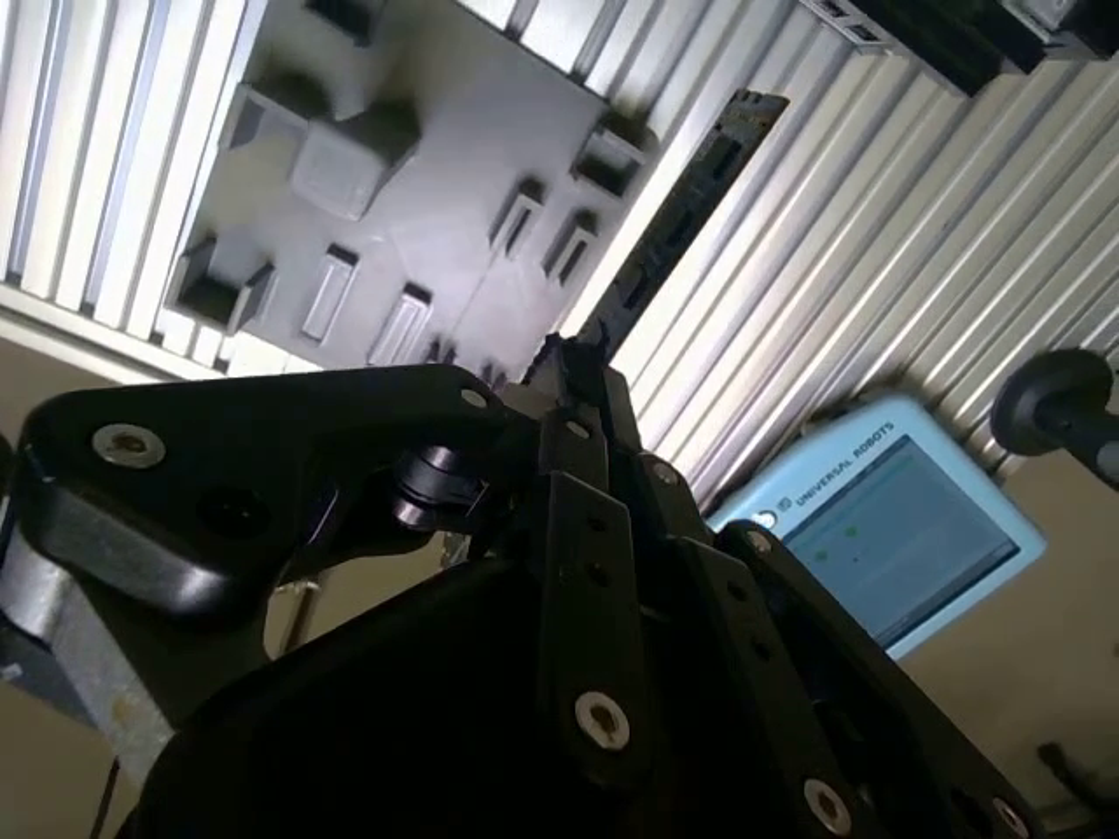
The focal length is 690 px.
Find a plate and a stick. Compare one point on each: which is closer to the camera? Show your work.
Plate: pixel (422, 158), depth ≈ 37.3 cm
Stick: pixel (691, 194), depth ≈ 15.2 cm
Depths: 15.2 < 37.3
Answer: stick
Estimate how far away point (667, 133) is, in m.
0.380
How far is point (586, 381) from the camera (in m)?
0.147
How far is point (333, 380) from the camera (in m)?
0.097
